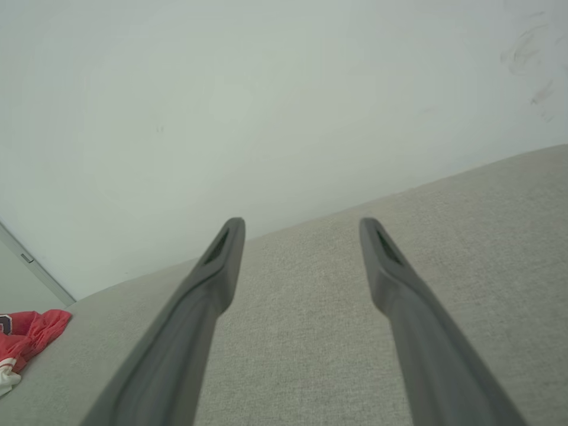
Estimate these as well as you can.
Judging by depth only, is pixel (546, 144) nearer to the viewer than pixel (374, 347)? Yes or no?
Answer:
no
What distance is pixel (368, 90) from the camera at? A rough figure will do.
Answer:
Somewhere near 0.55 m.
Let me know the depth of pixel (525, 366). A rough figure will do.
Answer:
The camera is 0.18 m from pixel (525, 366).
How far is it from pixel (88, 147) over to pixel (374, 347)? A rough figure will do.
Answer:
My estimate is 0.78 m.
How far from pixel (368, 90) is pixel (525, 366)? A rough figure will do.
Answer:
Approximately 0.51 m.
What distance separates pixel (325, 364) from pixel (512, 141)? A rough figure will do.
Answer:
About 0.60 m.
